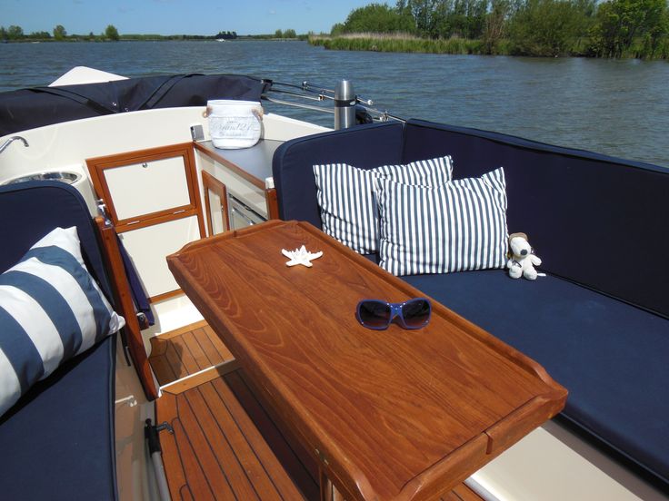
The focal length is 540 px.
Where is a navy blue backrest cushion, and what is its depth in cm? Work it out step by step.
Pixel: (328, 152)
Edge pixels: (276, 191), (401, 124)
Span in the image = sqrt((401 - 276)^2 + (191 - 124)^2) = 142 px
Actual span: about 45.0 cm
Depth = focal length * actual span / span in the image = 540 * 45.0 / 142 = 171.1 cm
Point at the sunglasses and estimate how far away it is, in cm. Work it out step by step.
Pixel: (392, 311)
Edge pixels: (355, 314), (431, 312)
Span in the image = sqrt((431 - 355)^2 + (314 - 312)^2) = 76 px
Actual span: about 15.4 cm
Depth = focal length * actual span / span in the image = 540 * 15.4 / 76 = 109.4 cm
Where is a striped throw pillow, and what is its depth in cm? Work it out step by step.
Pixel: (361, 200)
Edge pixels: (321, 218), (450, 158)
Span in the image = sqrt((450 - 321)^2 + (218 - 158)^2) = 142 px
Actual span: about 44.0 cm
Depth = focal length * actual span / span in the image = 540 * 44.0 / 142 = 167.3 cm
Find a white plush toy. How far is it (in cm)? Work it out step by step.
Pixel: (522, 258)
Edge pixels: (514, 233), (528, 279)
Span in the image = sqrt((528 - 514)^2 + (279 - 233)^2) = 48 px
Actual span: about 13.8 cm
Depth = focal length * actual span / span in the image = 540 * 13.8 / 48 = 155.2 cm
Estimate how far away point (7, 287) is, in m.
1.126
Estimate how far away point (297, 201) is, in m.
1.703
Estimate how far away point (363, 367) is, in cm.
101.1
